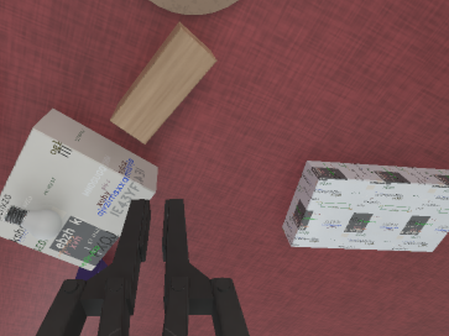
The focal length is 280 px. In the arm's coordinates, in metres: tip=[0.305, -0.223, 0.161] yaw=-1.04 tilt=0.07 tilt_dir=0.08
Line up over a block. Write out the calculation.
Block: pixel (163, 84)
Spot straight below the gripper: (163, 130)
Error right in the picture ≈ 0.004 m
Error up in the picture ≈ 0.044 m
Picture right, in the arm's axes = (cos(yaw), sin(yaw)) = (cos(-1.04), sin(-1.04)) = (0.506, -0.862)
Picture up, in the arm's axes = (-sin(yaw), cos(yaw)) = (0.862, 0.506)
Move = error right * picture right + error up * picture up = 0.004 * (0.506, -0.862) + 0.044 * (0.862, 0.506) = (0.040, 0.019) m
Target = tip + move = (0.305, -0.223) + (0.040, 0.019) = (0.345, -0.204) m
Distance to move = sqrt(0.040^2 + 0.019^2) = 0.044 m
Lined up before moving (within 0.02 m)? 0.044 >= 0.02, so no
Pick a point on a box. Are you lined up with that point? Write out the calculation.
Box: pixel (73, 189)
Spot straight below the gripper: (163, 130)
Error right in the picture ≈ -0.061 m
Error up in the picture ≈ -0.028 m
Picture right, in the arm's axes = (cos(yaw), sin(yaw)) = (cos(-1.04), sin(-1.04)) = (0.506, -0.862)
Picture up, in the arm's axes = (-sin(yaw), cos(yaw)) = (0.862, 0.506)
Move = error right * picture right + error up * picture up = -0.061 * (0.506, -0.862) + (-0.028) * (0.862, 0.506) = (-0.055, 0.038) m
Target = tip + move = (0.305, -0.223) + (-0.055, 0.038) = (0.250, -0.185) m
Distance to move = sqrt((-0.055)^2 + 0.038^2) = 0.067 m
Lined up (within 0.02 m)? 0.067 >= 0.02, so no
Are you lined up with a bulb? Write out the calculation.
Bulb: pixel (35, 221)
Spot straight below the gripper: (163, 130)
Error right in the picture ≈ -0.084 m
Error up in the picture ≈ -0.041 m
Picture right, in the arm's axes = (cos(yaw), sin(yaw)) = (cos(-1.04), sin(-1.04)) = (0.506, -0.862)
Picture up, in the arm's axes = (-sin(yaw), cos(yaw)) = (0.862, 0.506)
Move = error right * picture right + error up * picture up = -0.084 * (0.506, -0.862) + (-0.041) * (0.862, 0.506) = (-0.078, 0.052) m
Target = tip + move = (0.305, -0.223) + (-0.078, 0.052) = (0.227, -0.171) m
Distance to move = sqrt((-0.078)^2 + 0.052^2) = 0.094 m
Lined up (within 0.02 m)? 0.094 >= 0.02, so no
